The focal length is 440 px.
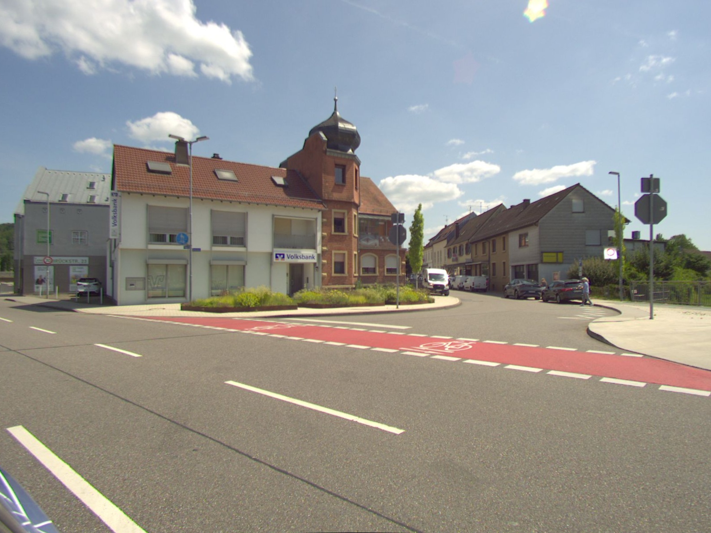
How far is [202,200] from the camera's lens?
997 inches

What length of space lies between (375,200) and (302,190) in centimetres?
887

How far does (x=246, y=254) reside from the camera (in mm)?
27420

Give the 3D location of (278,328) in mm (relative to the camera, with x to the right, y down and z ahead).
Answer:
(-2233, 1765, 12918)

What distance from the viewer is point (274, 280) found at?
28.7 meters

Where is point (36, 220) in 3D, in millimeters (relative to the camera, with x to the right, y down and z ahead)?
(-29405, -4166, 40991)

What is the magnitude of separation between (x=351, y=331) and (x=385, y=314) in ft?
20.1

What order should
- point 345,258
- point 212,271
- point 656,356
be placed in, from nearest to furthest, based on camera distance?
point 656,356, point 212,271, point 345,258

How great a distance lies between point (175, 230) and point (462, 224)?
61.4 meters

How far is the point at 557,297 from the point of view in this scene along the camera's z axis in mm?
28609

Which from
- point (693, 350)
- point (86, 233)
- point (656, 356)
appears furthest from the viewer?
point (86, 233)

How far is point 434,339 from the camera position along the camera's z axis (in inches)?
397

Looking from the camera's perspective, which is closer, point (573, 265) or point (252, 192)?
point (252, 192)

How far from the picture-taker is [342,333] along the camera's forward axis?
11.5 metres

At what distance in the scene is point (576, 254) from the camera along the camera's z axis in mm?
39374

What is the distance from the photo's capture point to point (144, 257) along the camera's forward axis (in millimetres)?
24630

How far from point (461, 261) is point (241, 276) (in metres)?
45.7

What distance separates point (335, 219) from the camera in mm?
31000

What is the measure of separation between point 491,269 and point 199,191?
37.3 m

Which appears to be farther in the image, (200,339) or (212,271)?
(212,271)

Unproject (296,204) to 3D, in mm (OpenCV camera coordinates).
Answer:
(-3845, -3871, 28814)

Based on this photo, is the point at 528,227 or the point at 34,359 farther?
the point at 528,227

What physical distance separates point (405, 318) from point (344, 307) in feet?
16.4
